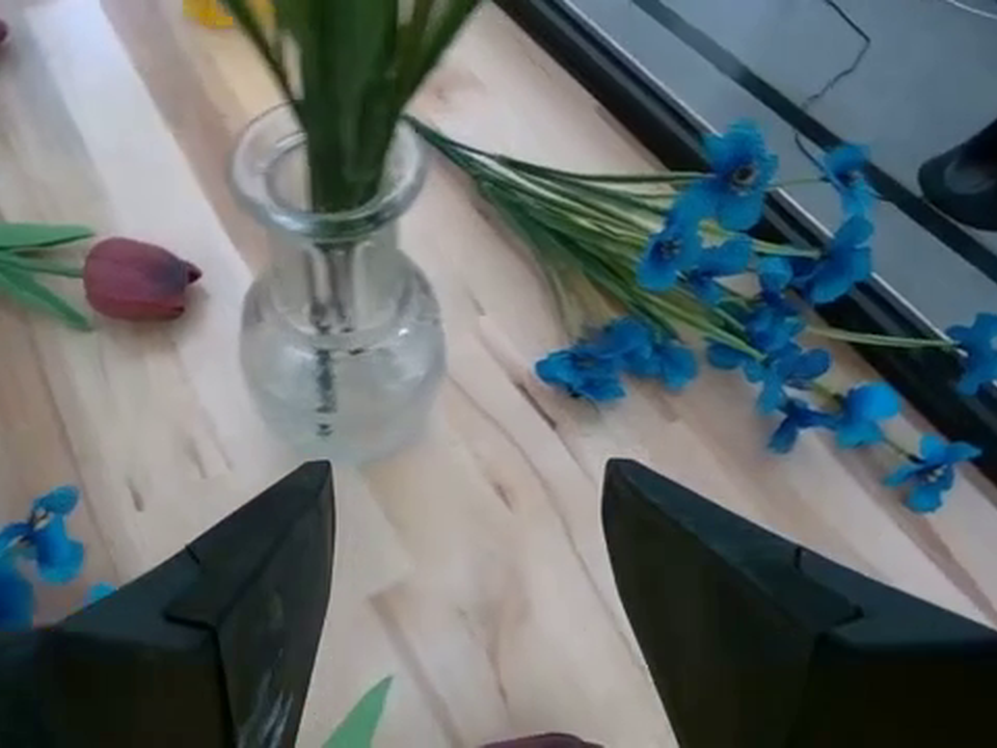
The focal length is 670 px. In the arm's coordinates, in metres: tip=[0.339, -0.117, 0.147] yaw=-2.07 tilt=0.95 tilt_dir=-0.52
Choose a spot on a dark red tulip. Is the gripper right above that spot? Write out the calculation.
Dark red tulip: pixel (138, 277)
Going straight down, the gripper lands at: (425, 672)
Gap right in the picture ≈ -0.123 m
Gap up in the picture ≈ 0.152 m
Picture right, in the arm's axes = (cos(yaw), sin(yaw)) = (cos(-2.07), sin(-2.07)) = (-0.479, -0.878)
Picture up, in the arm's axes = (-sin(yaw), cos(yaw)) = (0.878, -0.479)
Move = gap right × picture right + gap up × picture up = -0.123 × (-0.479, -0.878) + 0.152 × (0.878, -0.479) = (0.192, 0.035) m
Target = tip + move = (0.339, -0.117) + (0.192, 0.035) = (0.531, -0.082) m
Distance to move = √(0.192² + 0.035²) = 0.195 m
Lined up (within 0.02 m)? 0.195 ≥ 0.02, so no
